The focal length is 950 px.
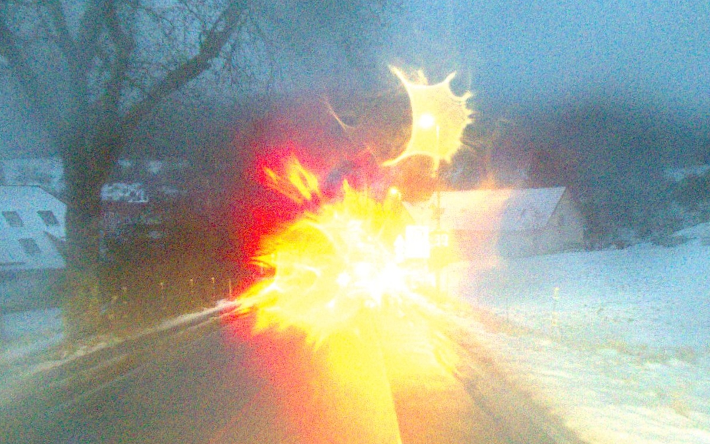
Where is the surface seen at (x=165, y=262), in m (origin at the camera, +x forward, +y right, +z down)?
(37.70, -7.44, 1.53)

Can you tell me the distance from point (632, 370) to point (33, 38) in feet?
61.9

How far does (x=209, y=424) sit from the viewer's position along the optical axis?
8.46 meters

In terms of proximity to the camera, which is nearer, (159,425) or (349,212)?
(159,425)

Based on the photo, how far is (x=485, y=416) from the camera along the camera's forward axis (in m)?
8.69

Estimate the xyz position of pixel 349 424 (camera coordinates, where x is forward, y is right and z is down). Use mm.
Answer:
(8198, -51, 1678)

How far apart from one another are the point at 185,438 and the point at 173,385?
3588 mm

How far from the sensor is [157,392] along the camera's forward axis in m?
10.7

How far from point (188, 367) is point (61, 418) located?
4671 mm

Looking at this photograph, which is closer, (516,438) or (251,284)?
(516,438)

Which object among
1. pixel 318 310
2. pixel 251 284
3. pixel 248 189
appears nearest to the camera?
pixel 318 310

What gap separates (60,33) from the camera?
82.5 feet

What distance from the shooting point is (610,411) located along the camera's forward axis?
8.69m

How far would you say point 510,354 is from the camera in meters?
14.4

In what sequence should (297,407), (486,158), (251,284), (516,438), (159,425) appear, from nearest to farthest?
(516,438) < (159,425) < (297,407) < (486,158) < (251,284)

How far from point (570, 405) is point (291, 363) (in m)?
5.13

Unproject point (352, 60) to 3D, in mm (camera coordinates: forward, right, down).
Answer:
(28069, -56, -4498)

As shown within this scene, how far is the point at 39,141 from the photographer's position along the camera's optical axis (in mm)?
24559

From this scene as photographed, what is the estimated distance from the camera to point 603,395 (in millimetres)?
9469

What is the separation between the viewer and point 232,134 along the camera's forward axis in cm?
7067

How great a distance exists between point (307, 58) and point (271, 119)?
2835mm

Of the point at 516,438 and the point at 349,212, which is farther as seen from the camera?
the point at 349,212

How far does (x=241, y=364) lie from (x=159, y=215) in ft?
78.5
